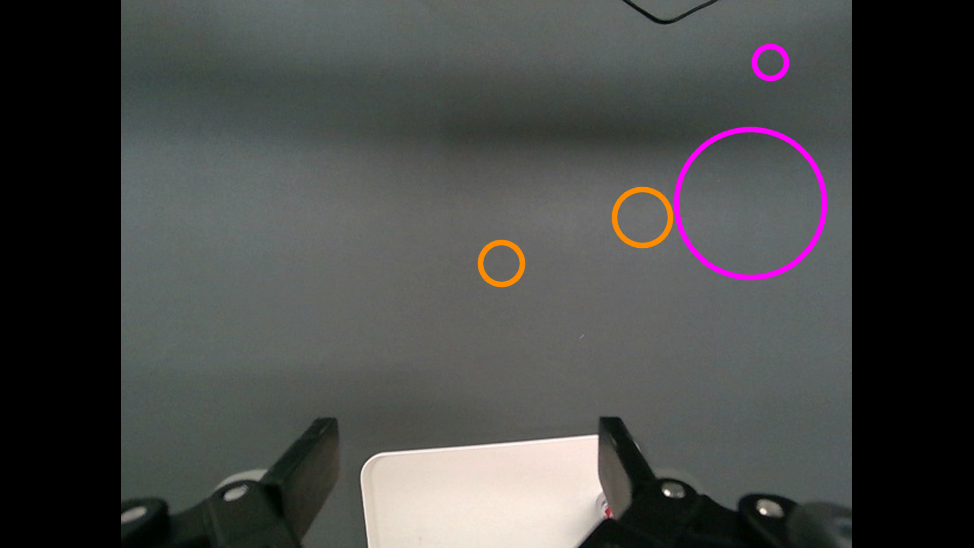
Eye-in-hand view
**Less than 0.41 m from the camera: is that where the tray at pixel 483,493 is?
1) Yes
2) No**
2)

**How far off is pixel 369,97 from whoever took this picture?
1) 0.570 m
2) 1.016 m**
1)

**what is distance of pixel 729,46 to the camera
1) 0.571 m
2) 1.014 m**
1)

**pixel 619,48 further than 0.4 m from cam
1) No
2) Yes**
2)

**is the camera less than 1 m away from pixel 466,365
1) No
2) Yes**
2)

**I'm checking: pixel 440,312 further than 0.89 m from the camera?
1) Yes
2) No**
2)

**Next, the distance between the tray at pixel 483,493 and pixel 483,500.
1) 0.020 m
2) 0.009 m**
2)

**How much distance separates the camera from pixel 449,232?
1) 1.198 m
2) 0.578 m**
2)

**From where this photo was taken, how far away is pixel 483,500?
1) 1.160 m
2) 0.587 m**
2)

